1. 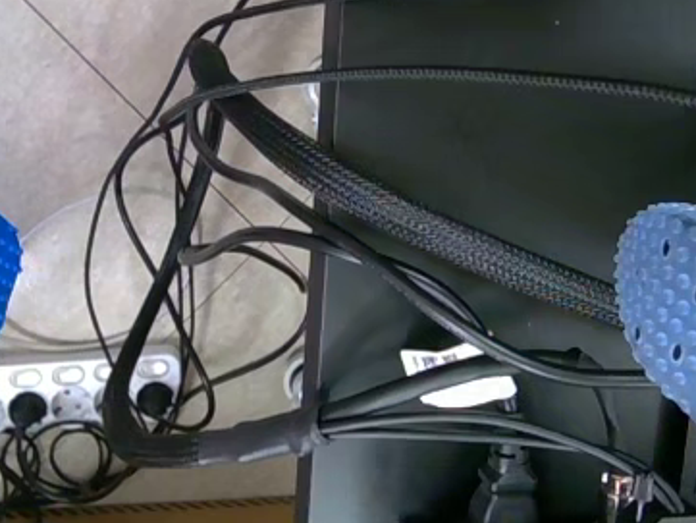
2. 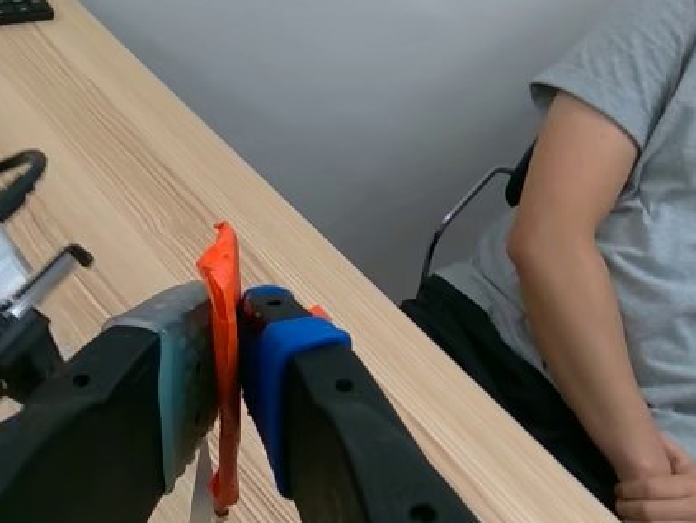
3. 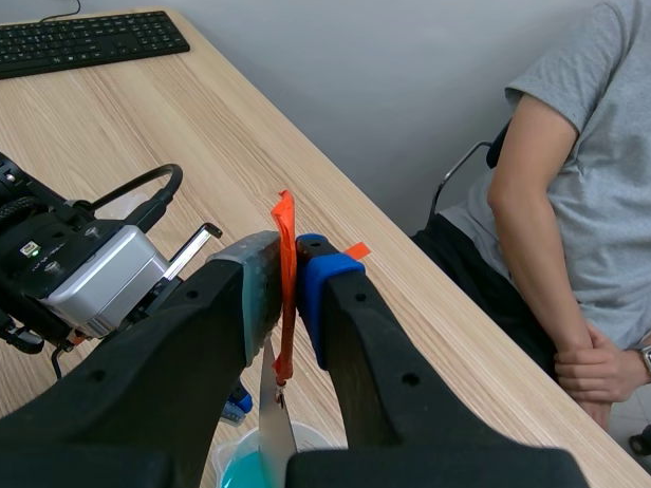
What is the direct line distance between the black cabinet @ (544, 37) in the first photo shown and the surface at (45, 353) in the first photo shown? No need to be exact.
62 centimetres
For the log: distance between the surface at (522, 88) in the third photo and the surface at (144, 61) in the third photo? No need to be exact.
64 centimetres
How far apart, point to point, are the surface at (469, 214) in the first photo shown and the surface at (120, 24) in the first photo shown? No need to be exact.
53 centimetres
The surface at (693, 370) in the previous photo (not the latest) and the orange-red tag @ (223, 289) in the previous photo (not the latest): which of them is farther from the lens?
the surface at (693, 370) in the previous photo (not the latest)
